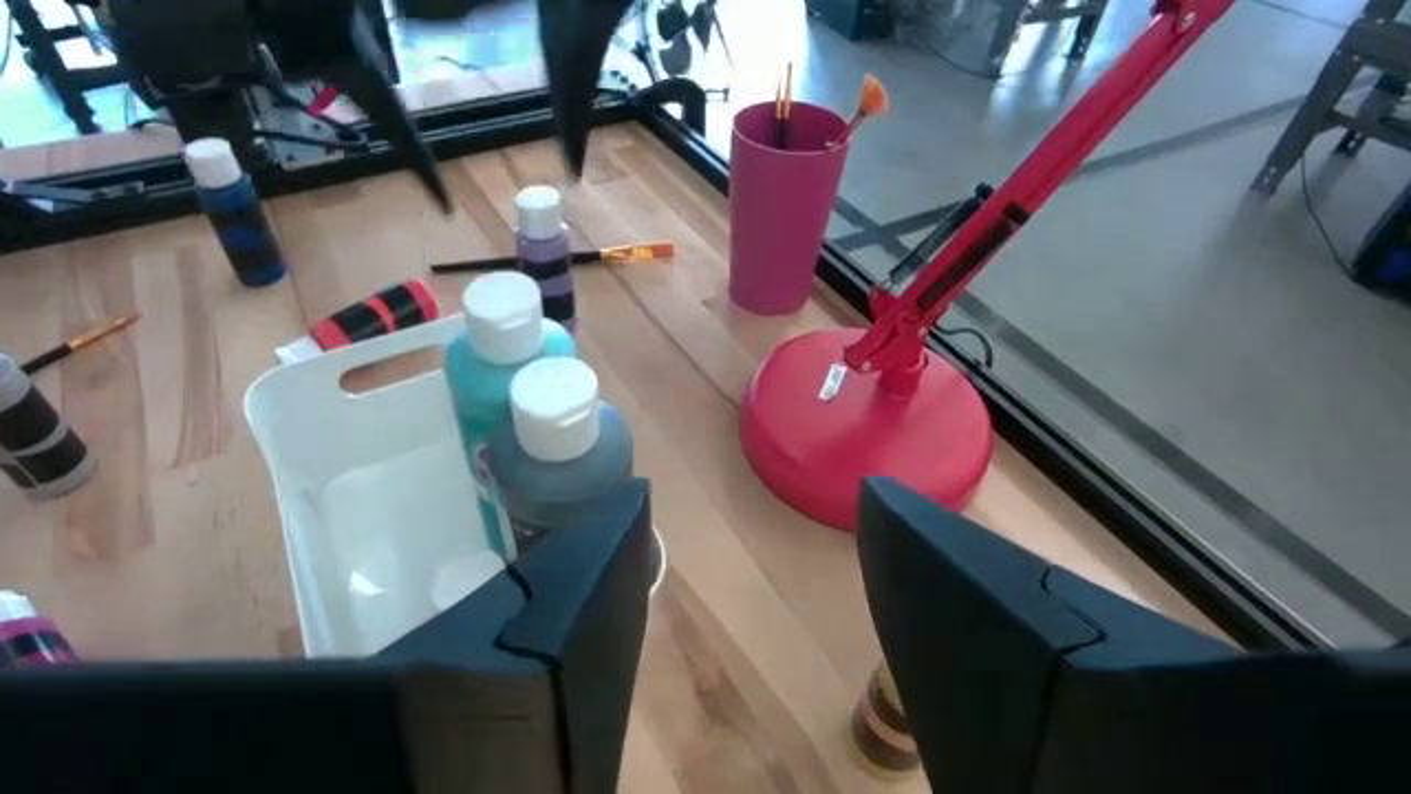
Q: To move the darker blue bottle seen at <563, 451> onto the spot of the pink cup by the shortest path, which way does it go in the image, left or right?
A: right
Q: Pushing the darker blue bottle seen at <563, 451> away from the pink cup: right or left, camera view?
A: left
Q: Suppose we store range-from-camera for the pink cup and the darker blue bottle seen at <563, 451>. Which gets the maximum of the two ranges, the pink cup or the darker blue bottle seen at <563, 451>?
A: the pink cup
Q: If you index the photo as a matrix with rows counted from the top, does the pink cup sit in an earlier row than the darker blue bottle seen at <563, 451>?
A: yes
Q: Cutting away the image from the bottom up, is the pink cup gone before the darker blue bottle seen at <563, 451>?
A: no
